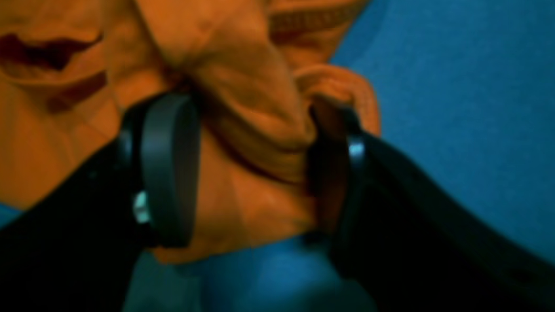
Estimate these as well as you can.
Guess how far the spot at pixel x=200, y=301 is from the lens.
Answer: The camera is 13.9 centimetres from the spot at pixel x=200, y=301.
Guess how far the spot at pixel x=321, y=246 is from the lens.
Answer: The camera is 11.4 centimetres from the spot at pixel x=321, y=246.
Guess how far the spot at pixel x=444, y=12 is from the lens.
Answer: The camera is 10.1 centimetres from the spot at pixel x=444, y=12.
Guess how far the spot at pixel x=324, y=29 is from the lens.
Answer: The camera is 10.4 centimetres from the spot at pixel x=324, y=29.
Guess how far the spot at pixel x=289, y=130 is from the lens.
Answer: The camera is 9.7 centimetres from the spot at pixel x=289, y=130.
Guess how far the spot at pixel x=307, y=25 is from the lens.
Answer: The camera is 10.3 centimetres from the spot at pixel x=307, y=25.
